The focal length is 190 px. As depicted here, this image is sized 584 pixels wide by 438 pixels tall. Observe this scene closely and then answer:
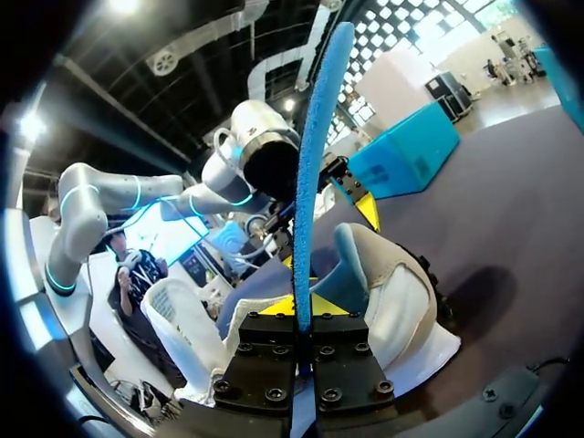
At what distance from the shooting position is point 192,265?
14.200ft

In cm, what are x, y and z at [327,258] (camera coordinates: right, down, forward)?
(5.0, 7.8, 43.0)

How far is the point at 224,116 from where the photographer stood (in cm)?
536.6

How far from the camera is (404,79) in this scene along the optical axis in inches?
145.32

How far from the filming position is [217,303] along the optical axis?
3.526 m

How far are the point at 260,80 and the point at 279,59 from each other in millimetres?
923

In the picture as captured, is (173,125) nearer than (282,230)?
No

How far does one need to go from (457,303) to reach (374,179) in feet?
1.317

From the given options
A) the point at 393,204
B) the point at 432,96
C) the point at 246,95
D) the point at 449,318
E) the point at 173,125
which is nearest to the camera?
the point at 449,318

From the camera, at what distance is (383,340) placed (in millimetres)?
80

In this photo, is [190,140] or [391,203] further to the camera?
[190,140]

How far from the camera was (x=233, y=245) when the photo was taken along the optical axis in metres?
2.969

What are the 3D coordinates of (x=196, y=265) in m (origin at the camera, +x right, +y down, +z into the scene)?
(-2.823, 1.058, 4.367)

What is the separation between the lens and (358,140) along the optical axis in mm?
6554

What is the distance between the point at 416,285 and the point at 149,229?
2040 mm

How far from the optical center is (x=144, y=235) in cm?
136.8

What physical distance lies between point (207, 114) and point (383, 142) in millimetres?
6451

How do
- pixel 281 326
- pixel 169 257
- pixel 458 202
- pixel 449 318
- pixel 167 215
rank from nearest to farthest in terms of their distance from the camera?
pixel 281 326 → pixel 449 318 → pixel 458 202 → pixel 167 215 → pixel 169 257

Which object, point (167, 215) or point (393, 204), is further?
point (167, 215)

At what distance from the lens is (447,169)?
0.332 meters

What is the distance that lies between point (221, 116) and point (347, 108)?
14.832 feet

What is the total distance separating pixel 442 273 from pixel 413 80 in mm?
5951

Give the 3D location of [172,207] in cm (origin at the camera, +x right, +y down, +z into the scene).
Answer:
(-43.8, -5.6, 52.3)
